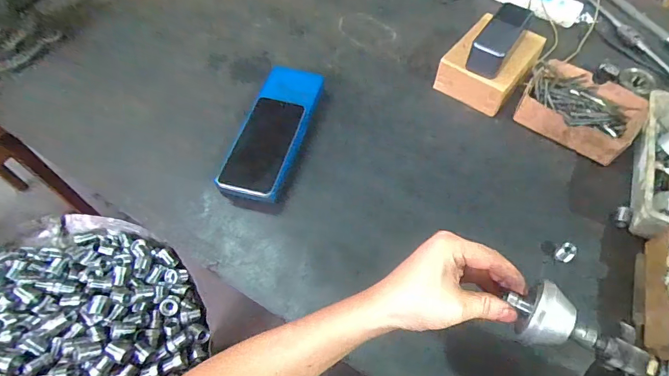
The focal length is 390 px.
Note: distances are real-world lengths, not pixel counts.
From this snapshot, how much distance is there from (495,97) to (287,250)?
406 millimetres

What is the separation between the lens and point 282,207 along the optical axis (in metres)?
0.548

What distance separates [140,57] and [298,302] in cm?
58.6

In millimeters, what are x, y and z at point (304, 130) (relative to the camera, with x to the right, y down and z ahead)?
(-46, -87, 609)

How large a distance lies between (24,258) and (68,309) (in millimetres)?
119

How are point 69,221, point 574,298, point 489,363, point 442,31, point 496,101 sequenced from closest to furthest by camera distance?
1. point 489,363
2. point 574,298
3. point 69,221
4. point 496,101
5. point 442,31

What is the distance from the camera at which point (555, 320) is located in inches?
11.31

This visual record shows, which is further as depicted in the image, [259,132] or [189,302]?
[259,132]

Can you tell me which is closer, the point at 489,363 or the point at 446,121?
the point at 489,363

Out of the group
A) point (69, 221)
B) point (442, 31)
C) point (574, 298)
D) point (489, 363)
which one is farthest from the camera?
point (442, 31)

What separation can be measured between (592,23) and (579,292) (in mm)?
583

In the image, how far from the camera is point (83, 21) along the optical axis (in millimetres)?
779

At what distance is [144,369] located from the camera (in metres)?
0.438

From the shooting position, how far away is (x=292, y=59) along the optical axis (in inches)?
28.52

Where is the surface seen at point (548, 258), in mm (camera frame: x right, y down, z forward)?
(284, 94, 508)

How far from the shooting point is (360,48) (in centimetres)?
75.7

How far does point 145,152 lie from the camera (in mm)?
674

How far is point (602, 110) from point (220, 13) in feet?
2.420

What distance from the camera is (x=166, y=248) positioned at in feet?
1.780

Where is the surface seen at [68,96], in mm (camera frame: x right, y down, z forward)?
(-462, -159, 704)

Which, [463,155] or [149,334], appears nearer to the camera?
[149,334]

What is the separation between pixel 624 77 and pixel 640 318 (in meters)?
0.431

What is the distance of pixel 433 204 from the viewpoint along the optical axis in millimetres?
564
